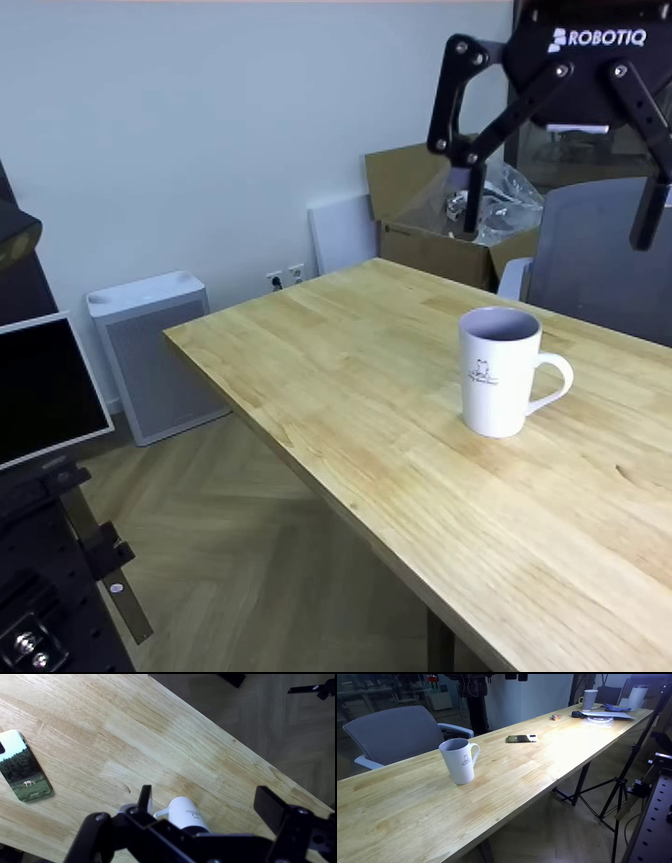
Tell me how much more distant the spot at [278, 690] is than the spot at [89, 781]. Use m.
About 0.663 metres.
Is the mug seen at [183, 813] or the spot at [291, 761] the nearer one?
The mug seen at [183, 813].
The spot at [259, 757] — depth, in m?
About 0.460 metres.
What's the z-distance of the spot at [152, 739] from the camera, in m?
About 0.420 metres.
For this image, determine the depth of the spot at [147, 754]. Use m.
About 0.431 metres.
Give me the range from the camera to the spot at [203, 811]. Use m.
About 0.499 metres.
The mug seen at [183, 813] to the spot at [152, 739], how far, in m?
About 0.171 metres.
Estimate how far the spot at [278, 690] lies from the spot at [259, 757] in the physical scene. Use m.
About 0.877 metres.
